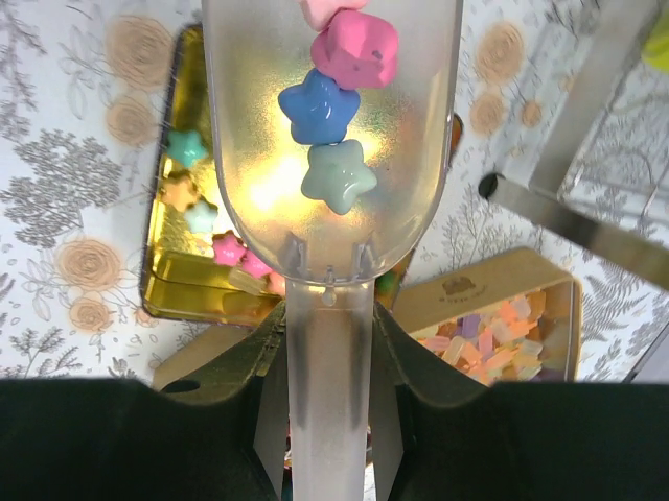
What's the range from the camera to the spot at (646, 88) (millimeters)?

332 mm.

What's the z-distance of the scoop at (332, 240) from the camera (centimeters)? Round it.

10 cm.

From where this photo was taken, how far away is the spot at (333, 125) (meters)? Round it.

0.09 m.

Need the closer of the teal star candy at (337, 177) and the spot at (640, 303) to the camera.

The teal star candy at (337, 177).

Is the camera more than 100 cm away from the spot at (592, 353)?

No.

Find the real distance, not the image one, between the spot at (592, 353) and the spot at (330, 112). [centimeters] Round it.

50 cm.

